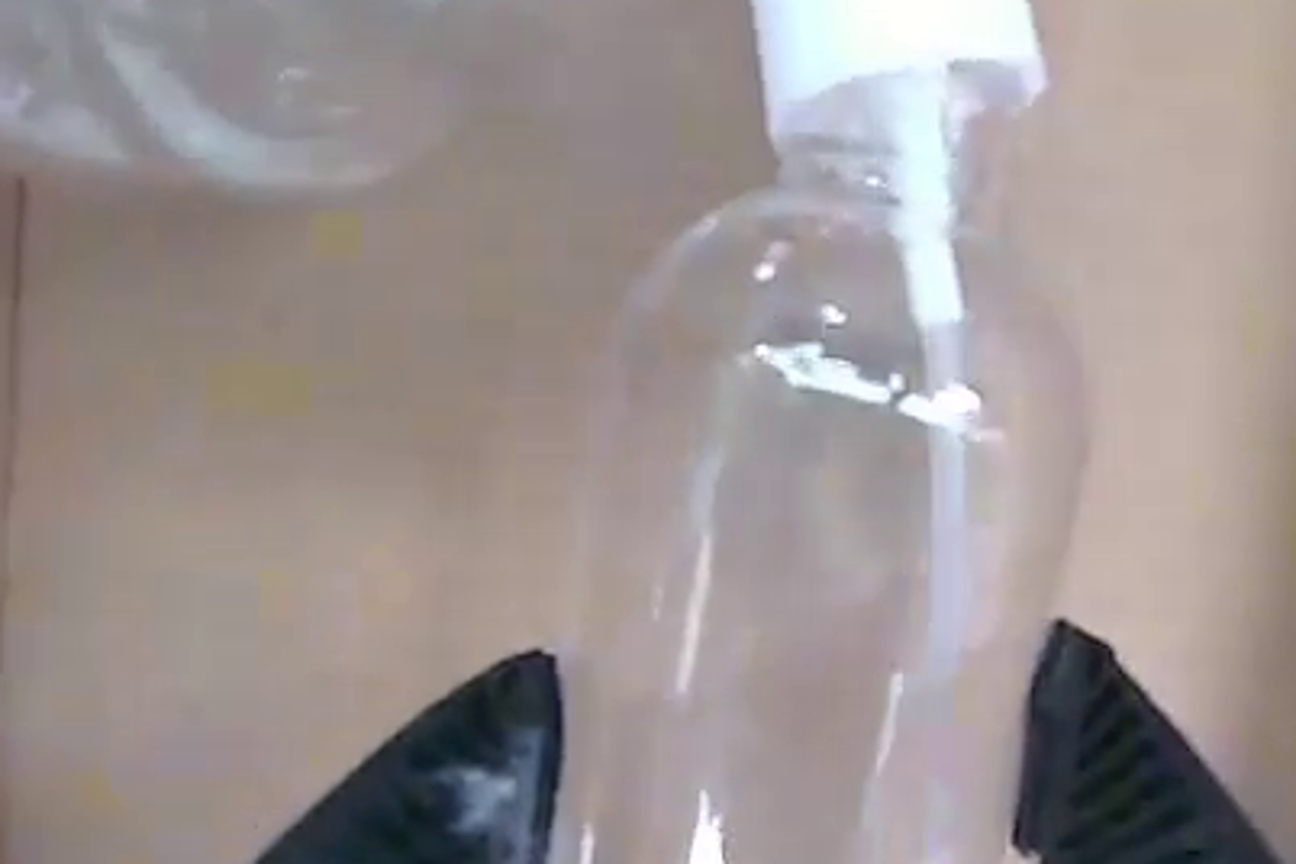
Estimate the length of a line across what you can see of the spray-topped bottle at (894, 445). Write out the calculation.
Real size ≈ 4.9 cm
Edge pixels: (605, 397), (1079, 476)
Apparent size = sqrt((1079 - 605)^2 + (476 - 397)^2) = 481 px
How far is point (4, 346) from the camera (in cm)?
14.3
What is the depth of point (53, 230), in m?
0.146
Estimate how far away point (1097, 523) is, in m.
0.151
